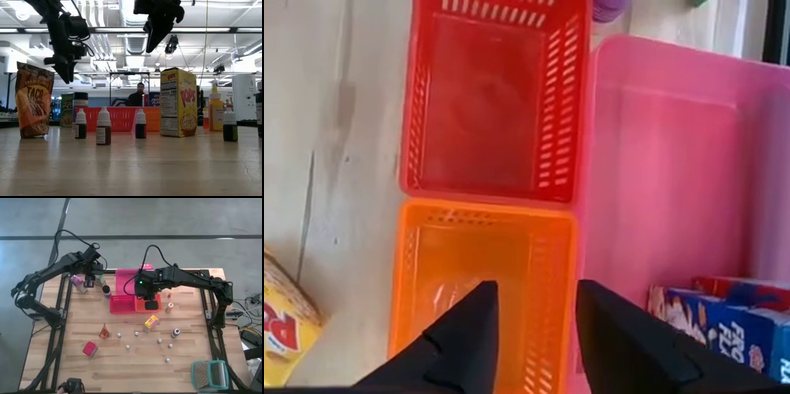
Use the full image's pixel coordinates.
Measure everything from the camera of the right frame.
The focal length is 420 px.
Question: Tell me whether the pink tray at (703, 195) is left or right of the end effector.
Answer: right

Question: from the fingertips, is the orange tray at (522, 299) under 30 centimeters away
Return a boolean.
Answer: true

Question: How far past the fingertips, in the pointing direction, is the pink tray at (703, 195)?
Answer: approx. 25.6 centimeters

